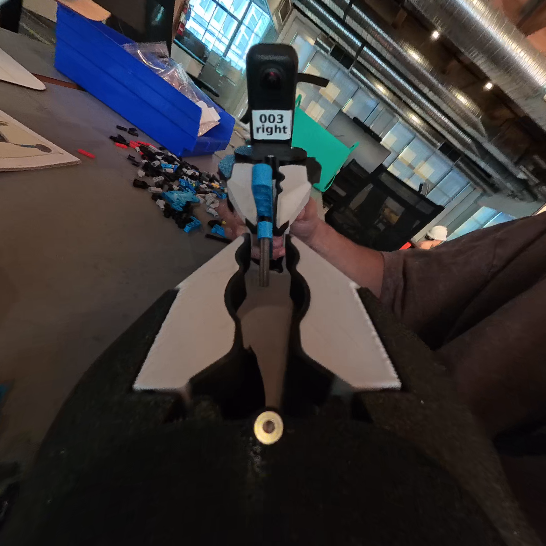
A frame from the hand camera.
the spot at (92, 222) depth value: 0.24m
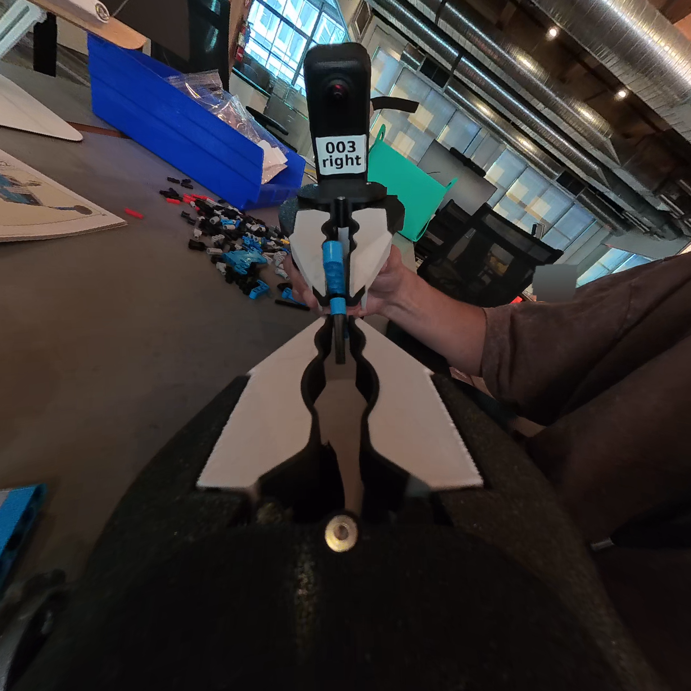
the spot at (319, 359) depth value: 0.10m
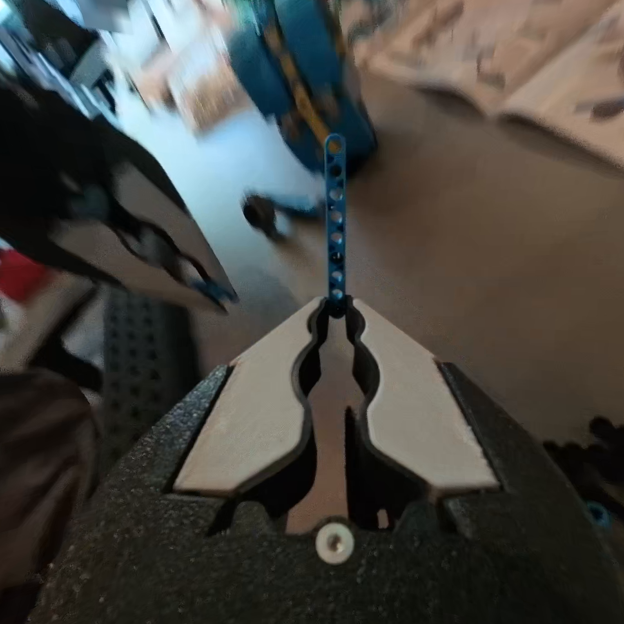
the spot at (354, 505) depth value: 0.17m
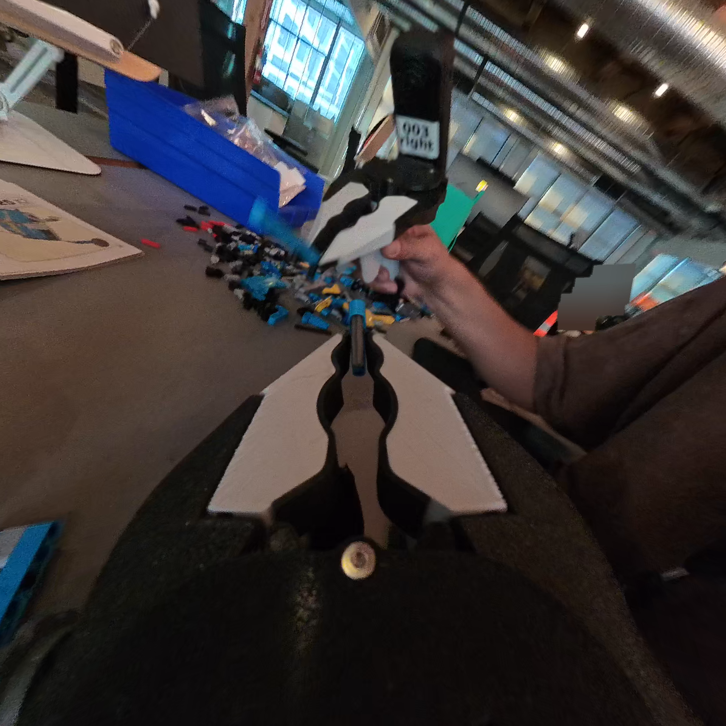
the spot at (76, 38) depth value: 0.28m
